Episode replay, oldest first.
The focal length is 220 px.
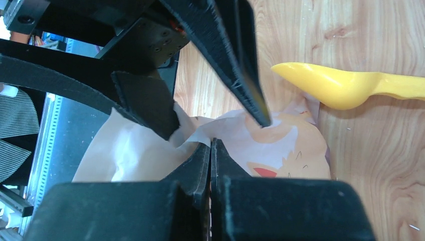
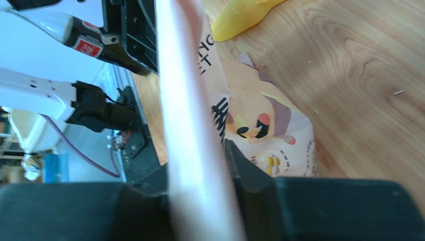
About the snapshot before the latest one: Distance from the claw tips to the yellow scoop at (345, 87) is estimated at 187 mm.
